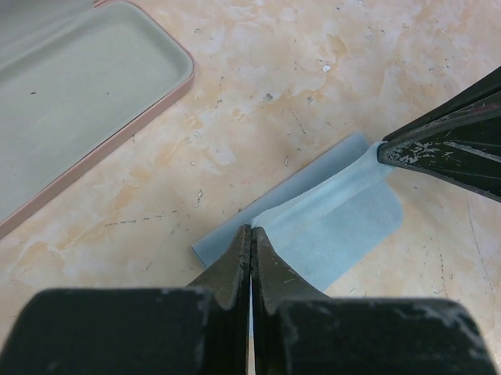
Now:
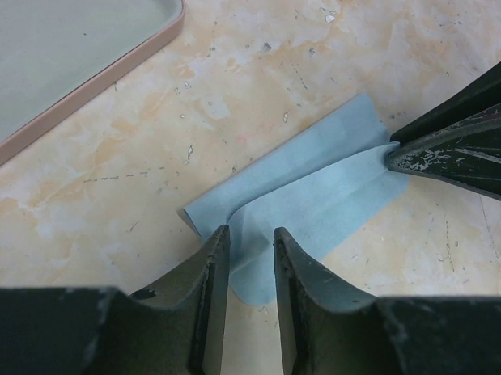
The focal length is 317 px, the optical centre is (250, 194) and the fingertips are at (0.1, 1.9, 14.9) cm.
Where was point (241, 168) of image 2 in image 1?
[245, 207]
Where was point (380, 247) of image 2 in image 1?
[377, 281]
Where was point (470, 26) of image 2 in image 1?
[458, 69]
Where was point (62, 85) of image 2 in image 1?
[88, 139]
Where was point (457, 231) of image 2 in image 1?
[451, 264]
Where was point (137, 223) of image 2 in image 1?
[152, 263]
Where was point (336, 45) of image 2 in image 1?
[332, 93]
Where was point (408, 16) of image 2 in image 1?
[399, 63]
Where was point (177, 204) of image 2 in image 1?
[188, 243]
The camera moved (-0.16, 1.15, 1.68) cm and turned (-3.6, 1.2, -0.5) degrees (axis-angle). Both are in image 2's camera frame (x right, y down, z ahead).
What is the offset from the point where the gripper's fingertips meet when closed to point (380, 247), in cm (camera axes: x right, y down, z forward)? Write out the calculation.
Same point in image 1: (377, 281)
Lens distortion: small
Corrected for the turn = (377, 281) rotated by (3.6, -1.2, 0.5) degrees = (367, 260)
Shift in x = 367 - 380 = -13 px
Pixels from centre = 367 - 250 = 117 px
Depth = (focal length * move right - pixels from centre * move ahead) / shift = (317 * (-0.16) - 117 * 1.68) / (-13) = (-50.72 - 196.56) / (-13) = -247.28 / (-13) = 19.0 cm
Right of the camera = (x - centre x) * depth / focal length = (380 - 250) * 19.0 / 317 = 7.8 cm
Down from the camera = (y - centre y) * depth / focal length = (247 - 194) * 19.0 / 317 = 3.2 cm
Offset = (right, down, depth) - fingertips = (7.8, 3.2, 19.0) - (0.1, 1.9, 14.9) = (7.7, 1.3, 4.1) cm
Between the fingers? no
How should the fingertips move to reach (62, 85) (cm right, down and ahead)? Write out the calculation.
Same point in image 1: (88, 139)
Lens distortion: small
Corrected for the turn = (88, 139) rotated by (3.6, -1.2, 0.5) degrees = (78, 116)
Shift in y = 116 - 85 = 31 px
Pixels from centre = 116 - 194 = -78 px
Depth = (focal length * move down - pixels from centre * move ahead) / shift = (317 * 1.15 - (-78) * 1.68) / 31 = (364.55 - (-131.04)) / 31 = 495.59 / 31 = 16.0 cm
Right of the camera = (x - centre x) * depth / focal length = (62 - 250) * 16.0 / 317 = -9.5 cm
Down from the camera = (y - centre y) * depth / focal length = (85 - 194) * 16.0 / 317 = -5.5 cm
Offset = (right, down, depth) - fingertips = (-9.5, -5.5, 16.0) - (0.1, 1.9, 14.9) = (-9.6, -7.4, 1.1) cm
Between the fingers? no
